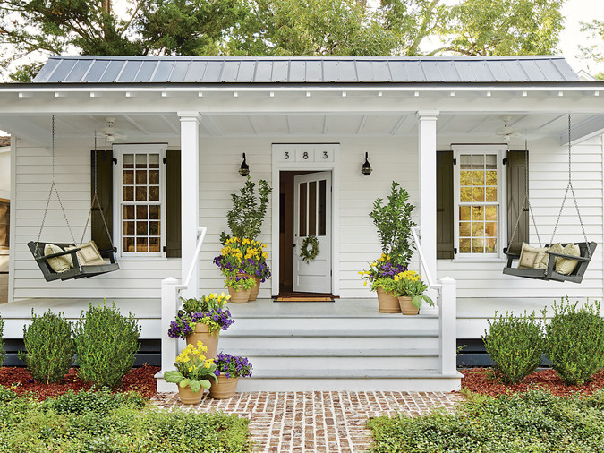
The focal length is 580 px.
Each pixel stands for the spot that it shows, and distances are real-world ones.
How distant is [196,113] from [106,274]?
330 centimetres

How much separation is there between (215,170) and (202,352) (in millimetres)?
3829

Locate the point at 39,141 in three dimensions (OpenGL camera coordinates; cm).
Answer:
(-372, 120, -835)

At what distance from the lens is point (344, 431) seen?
4223mm

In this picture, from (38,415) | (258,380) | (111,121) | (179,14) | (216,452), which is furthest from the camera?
(179,14)

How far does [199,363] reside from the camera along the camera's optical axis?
5043mm

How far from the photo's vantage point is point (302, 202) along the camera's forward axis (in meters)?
8.92

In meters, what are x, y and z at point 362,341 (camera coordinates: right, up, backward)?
(0.63, -1.20, -6.01)

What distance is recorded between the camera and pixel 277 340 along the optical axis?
5.99 meters

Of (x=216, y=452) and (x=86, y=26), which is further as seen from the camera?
(x=86, y=26)

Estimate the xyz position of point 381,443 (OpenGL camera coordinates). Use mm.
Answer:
(513, -1396, -3715)

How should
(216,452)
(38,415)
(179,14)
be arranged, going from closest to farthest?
(216,452), (38,415), (179,14)

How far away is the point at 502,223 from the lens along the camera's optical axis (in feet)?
27.4

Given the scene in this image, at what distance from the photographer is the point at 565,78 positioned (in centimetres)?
726

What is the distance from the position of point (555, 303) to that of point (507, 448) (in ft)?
8.24

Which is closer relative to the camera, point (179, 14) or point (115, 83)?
point (115, 83)

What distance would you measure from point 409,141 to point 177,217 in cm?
352

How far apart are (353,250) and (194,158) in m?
3.01

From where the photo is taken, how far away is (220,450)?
3.64m

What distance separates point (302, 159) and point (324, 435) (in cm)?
495

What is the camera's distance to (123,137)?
8342mm

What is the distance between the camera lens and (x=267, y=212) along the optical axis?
8432 millimetres

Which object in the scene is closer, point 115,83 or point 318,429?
point 318,429
